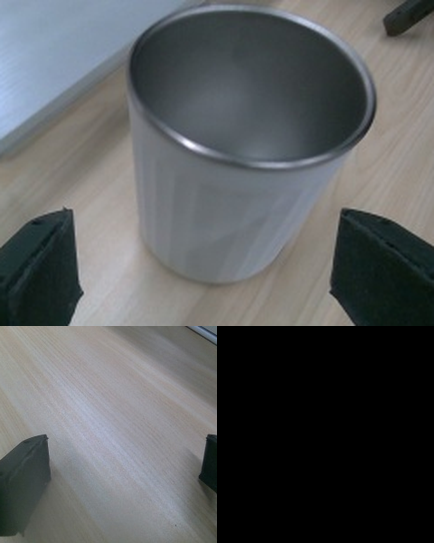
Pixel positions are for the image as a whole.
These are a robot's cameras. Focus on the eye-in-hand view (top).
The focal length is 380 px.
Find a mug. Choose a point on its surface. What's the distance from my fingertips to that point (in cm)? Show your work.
Where the fingertips would meet: at (200, 234), depth ~ 11.4 cm
Mug: at (243, 166), depth ~ 11.1 cm
Forward = object depth - fingertip depth = 11.1 - 11.4 = -0.3 cm
Right of the fingertips ~ 1.2 cm
Down from the fingertips ~ -2.0 cm
Straight-line distance = sqrt(forward**2 + right**2 + down**2) = sqrt((-0.3)**2 + 1.2**2 + (-2.0)**2) = 2.4 cm
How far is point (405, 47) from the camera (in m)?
0.32
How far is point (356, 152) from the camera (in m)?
0.25
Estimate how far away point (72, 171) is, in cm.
22.9
